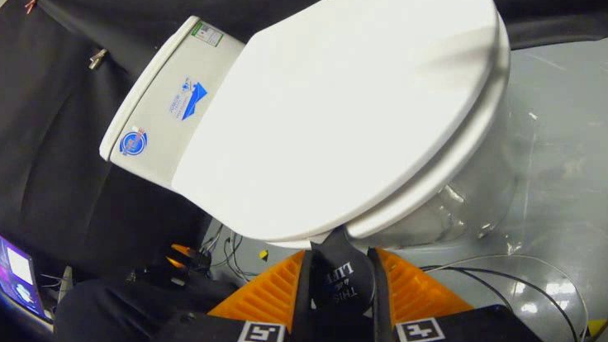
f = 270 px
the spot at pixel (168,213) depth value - 48.2 inches
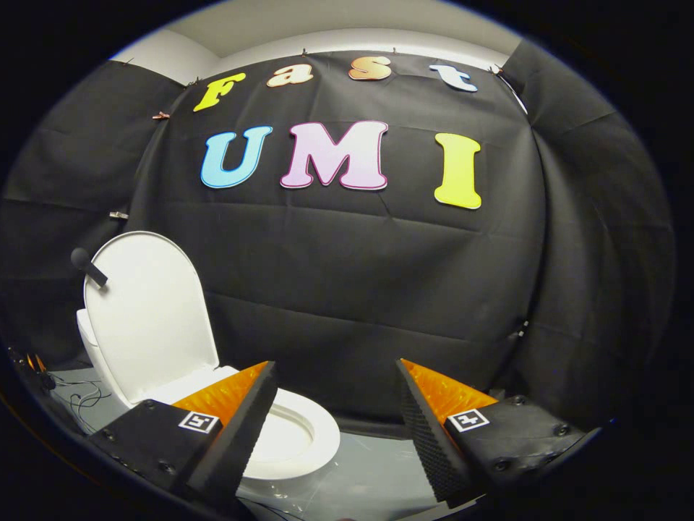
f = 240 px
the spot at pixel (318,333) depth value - 27.9 inches
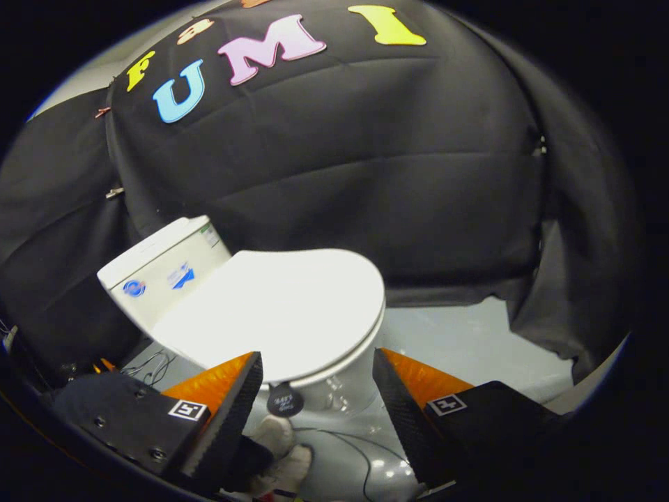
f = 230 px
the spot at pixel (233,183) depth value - 28.6 inches
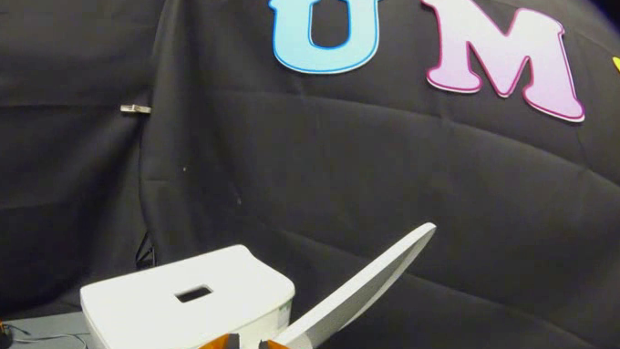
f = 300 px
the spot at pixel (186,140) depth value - 38.8 inches
